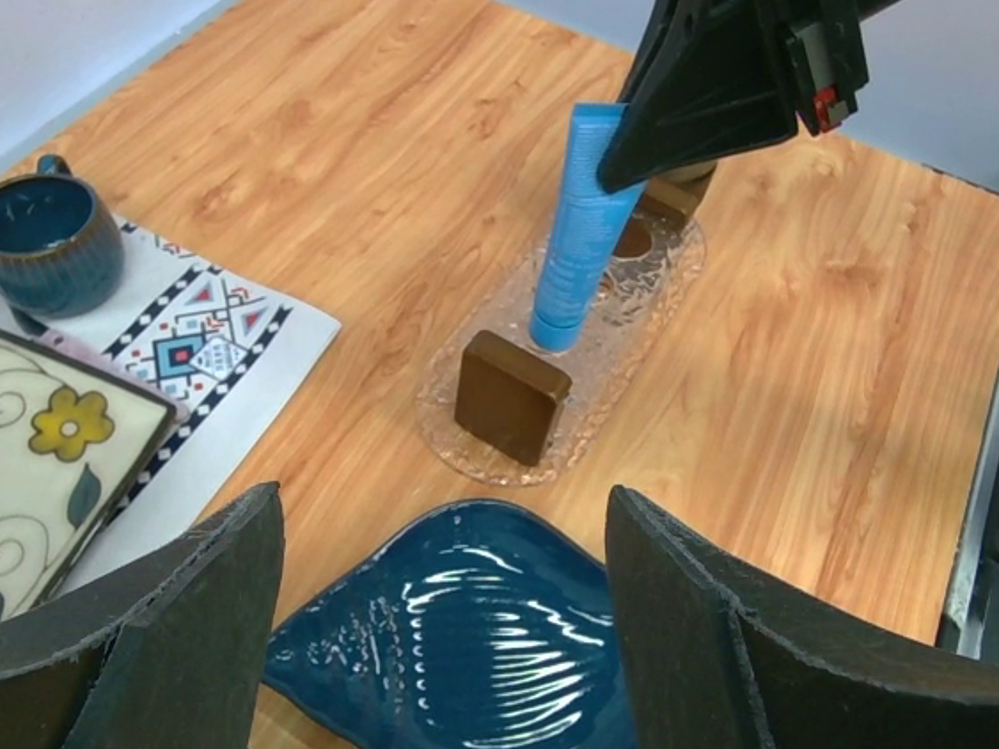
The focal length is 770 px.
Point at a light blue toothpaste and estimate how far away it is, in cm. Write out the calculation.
Pixel: (589, 219)
Endpoints: (554, 221), (620, 235)
Size in the image = sqrt((620 - 554)^2 + (235 - 221)^2) = 67 px
Real size ≈ 3.2 cm
Distance = focal length * real size / size in the image = 770 * 3.2 / 67 = 36.8 cm
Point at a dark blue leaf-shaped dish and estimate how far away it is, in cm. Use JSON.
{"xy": [449, 657], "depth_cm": 38.6}
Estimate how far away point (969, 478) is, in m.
0.48
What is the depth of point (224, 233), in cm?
55.8
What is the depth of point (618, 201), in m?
0.34
